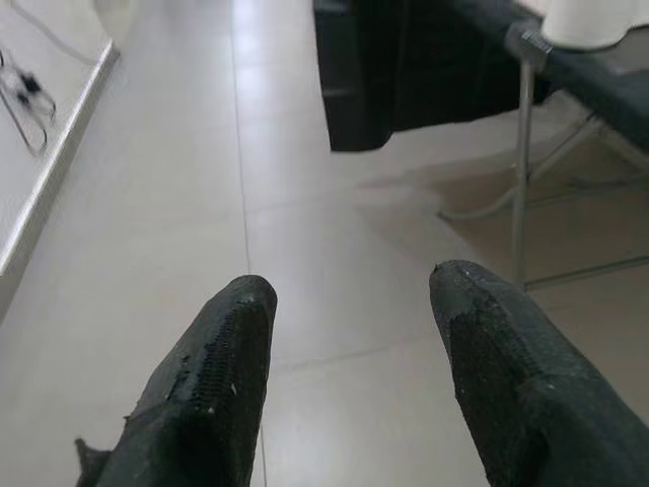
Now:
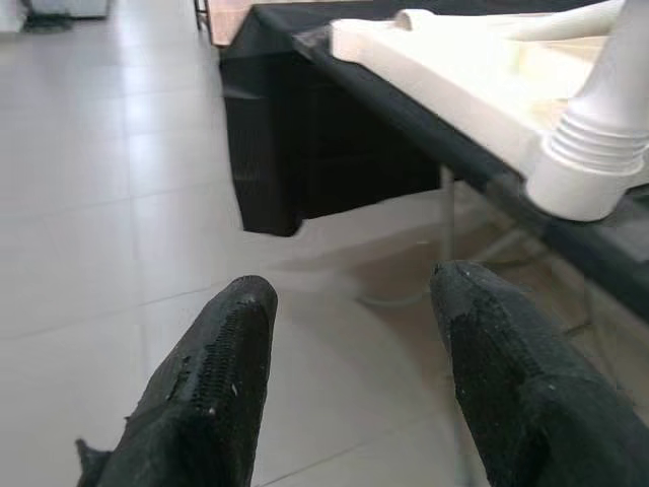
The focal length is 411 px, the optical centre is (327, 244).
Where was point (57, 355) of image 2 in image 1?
[182, 247]
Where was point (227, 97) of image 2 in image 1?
[316, 12]
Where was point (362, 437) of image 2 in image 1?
[429, 334]
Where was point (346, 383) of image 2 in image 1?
[419, 287]
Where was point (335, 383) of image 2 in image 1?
[408, 286]
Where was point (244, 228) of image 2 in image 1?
[332, 148]
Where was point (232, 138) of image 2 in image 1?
[321, 54]
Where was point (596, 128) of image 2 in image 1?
out of view
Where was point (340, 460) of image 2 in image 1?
[407, 349]
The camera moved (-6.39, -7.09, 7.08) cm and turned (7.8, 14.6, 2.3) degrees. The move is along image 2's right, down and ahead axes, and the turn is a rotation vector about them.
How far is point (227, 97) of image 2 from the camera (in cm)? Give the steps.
Match in image 1: (316, 12)
Lens distortion: small
With the camera's turn undone = (316, 12) rotated by (-7.8, -14.6, -2.3) degrees = (204, 76)
Shift in x = 204 - 227 = -23 px
Pixels from centre = 204 - 327 = -123 px
Depth = (focal length * move right - pixels from centre * move ahead) / shift = (411 * (-6.39) - (-123) * 7.08) / (-23) = (-2626.29 - (-870.84)) / (-23) = -1755.45 / (-23) = 76.3 cm
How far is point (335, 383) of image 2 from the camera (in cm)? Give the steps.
Match in image 1: (408, 286)
Lens distortion: small
With the camera's turn undone = (408, 286) rotated by (-7.8, -14.6, -2.3) degrees = (305, 341)
Shift in y = 341 - 383 = -42 px
Pixels from centre = 341 - 244 = 97 px
Depth = (focal length * move down - pixels from centre * move ahead) / shift = (411 * (-7.09) - 97 * 7.08) / (-42) = (-2913.99 - 686.76) / (-42) = -3600.75 / (-42) = 85.7 cm
